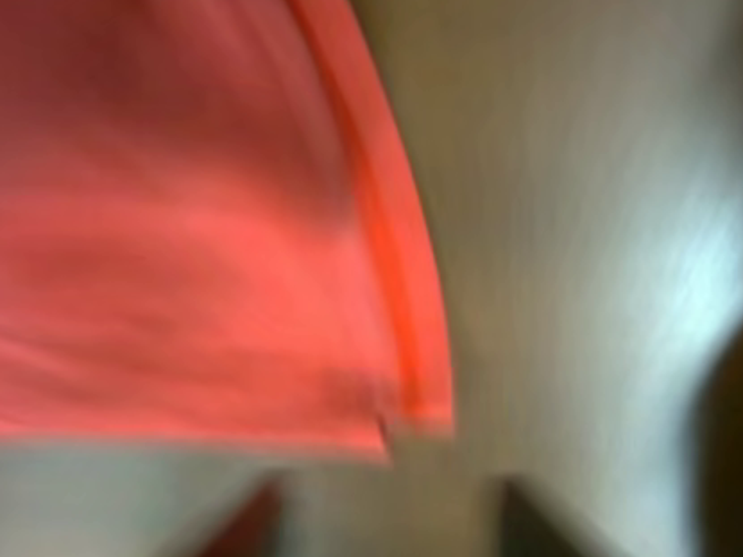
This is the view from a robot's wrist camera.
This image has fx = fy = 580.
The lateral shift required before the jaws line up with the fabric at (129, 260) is 6.5 centimetres left.
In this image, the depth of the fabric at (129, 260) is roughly 14.6 centimetres.
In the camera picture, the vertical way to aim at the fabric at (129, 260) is up.
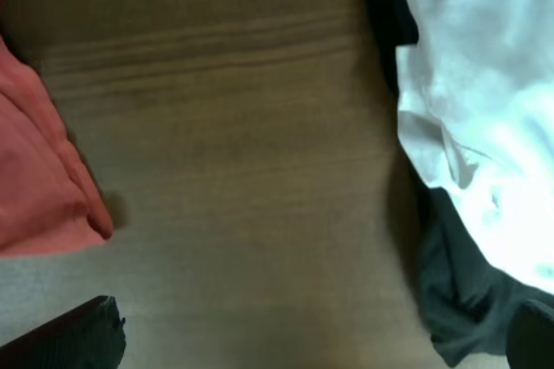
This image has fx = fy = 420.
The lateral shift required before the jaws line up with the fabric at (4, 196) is 23.9 centimetres left.
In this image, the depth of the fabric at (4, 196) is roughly 31.5 centimetres.
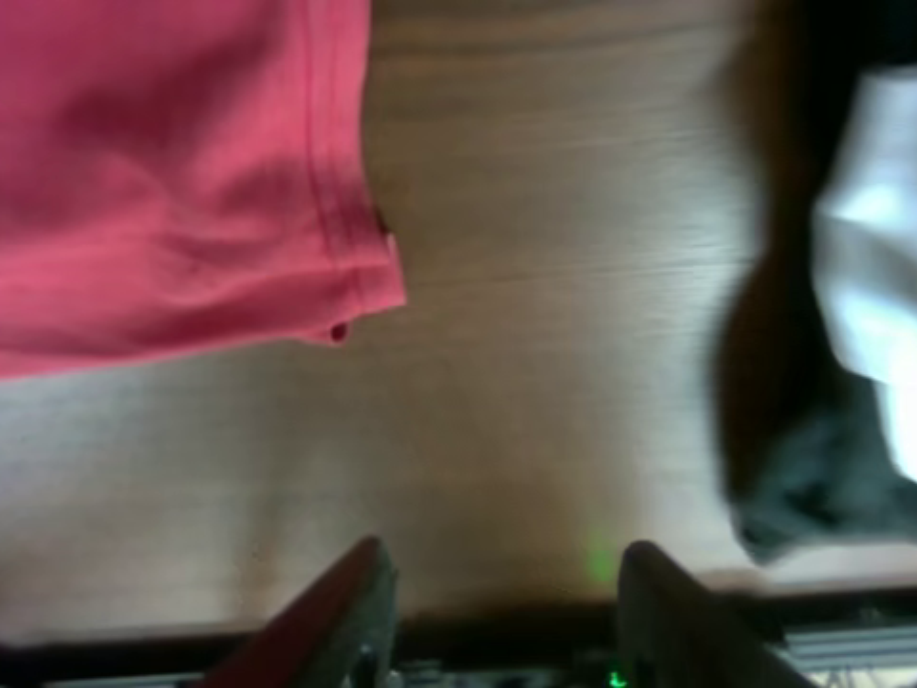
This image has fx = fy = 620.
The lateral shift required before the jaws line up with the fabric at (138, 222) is 11.5 centimetres left.
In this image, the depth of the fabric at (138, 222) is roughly 19.2 centimetres.
